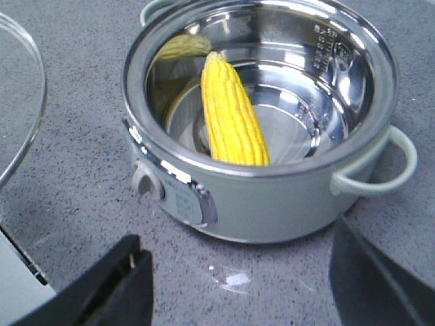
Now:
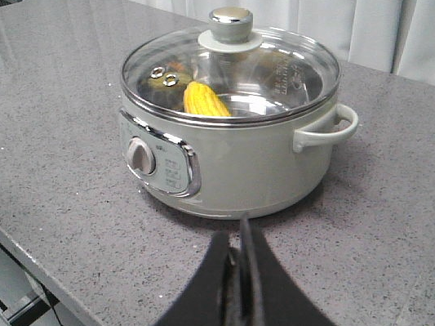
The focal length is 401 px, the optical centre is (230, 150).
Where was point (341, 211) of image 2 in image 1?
[378, 228]
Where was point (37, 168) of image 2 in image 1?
[42, 149]
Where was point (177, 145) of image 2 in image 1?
[188, 185]
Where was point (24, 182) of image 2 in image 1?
[29, 168]
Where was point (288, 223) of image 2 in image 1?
[315, 242]
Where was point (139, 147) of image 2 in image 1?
[146, 177]
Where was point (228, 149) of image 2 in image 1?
[250, 196]
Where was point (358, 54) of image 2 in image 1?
out of view
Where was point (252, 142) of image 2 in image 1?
[279, 191]
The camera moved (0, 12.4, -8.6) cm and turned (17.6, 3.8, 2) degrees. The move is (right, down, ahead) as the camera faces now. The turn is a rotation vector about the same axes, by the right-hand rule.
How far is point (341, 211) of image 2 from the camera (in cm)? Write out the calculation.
Match in image 1: (378, 228)
Lens distortion: small
Corrected for the turn = (378, 228) rotated by (-17.6, -3.8, -2) degrees = (368, 359)
Disparity in y = 359 - 211 = 148 px
Pixels from centre = 359 - 150 = 209 px
Depth = (focal length * move down - pixels from centre * move ahead) / disparity = (401 * 12.4 - 209 * (-8.6)) / 148 = (4972.4 - (-1797.4)) / 148 = 6769.8 / 148 = 45.7 cm
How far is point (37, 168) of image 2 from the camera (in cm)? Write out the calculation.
Match in image 1: (42, 149)
Lens distortion: small
Corrected for the turn = (42, 149) rotated by (-17.6, -3.8, -2) degrees = (0, 286)
Disparity in y = 286 - 168 = 118 px
Pixels from centre = 286 - 150 = 136 px
Depth = (focal length * move down - pixels from centre * move ahead) / disparity = (401 * 12.4 - 136 * (-8.6)) / 118 = (4972.4 - (-1169.6)) / 118 = 6142 / 118 = 52.1 cm
